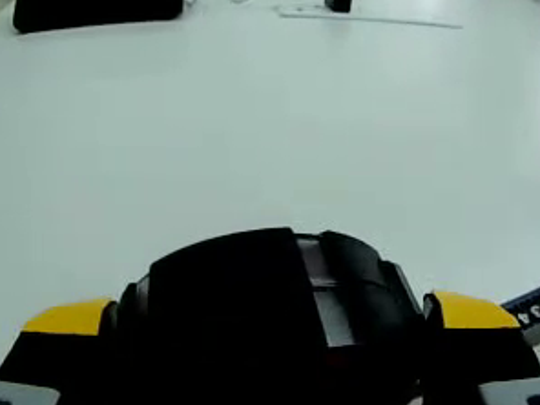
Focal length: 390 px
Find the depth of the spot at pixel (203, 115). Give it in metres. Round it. Looks like 0.29 m.
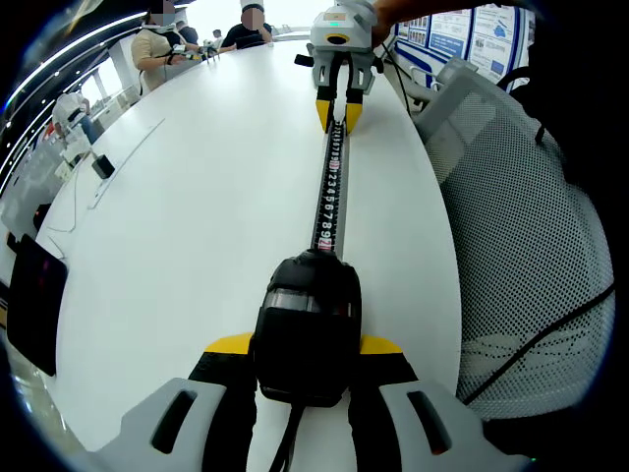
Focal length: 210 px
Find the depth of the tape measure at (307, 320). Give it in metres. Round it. Looks like 0.08 m.
